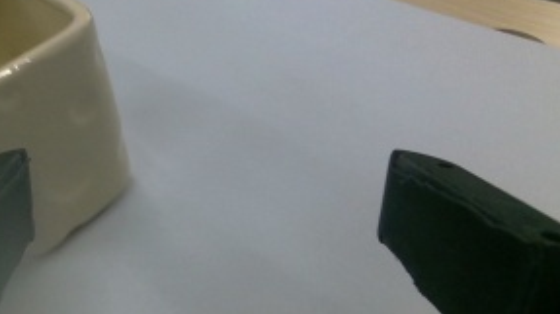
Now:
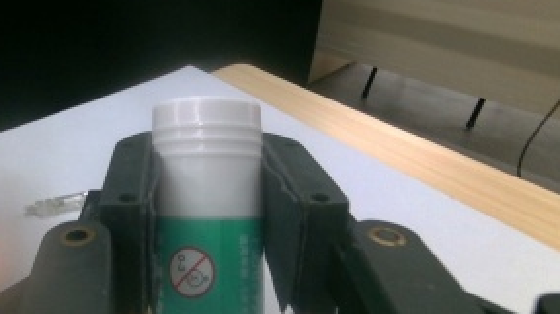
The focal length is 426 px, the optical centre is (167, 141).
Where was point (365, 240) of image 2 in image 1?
on the gripper
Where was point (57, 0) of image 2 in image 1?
out of view
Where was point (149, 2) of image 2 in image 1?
out of view
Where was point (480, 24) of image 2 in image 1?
out of view
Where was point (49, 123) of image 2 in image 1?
out of view
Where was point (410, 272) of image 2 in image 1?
on the gripper
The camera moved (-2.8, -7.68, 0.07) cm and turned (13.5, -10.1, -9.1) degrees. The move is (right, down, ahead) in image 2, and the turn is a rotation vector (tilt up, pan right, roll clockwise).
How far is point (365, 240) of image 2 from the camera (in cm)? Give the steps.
In image 1: it moves with the camera, so can't triangulate
Depth by eye: about 6.8 cm
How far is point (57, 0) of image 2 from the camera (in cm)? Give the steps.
In image 1: out of view, so can't triangulate
Depth by eye: about 80.3 cm
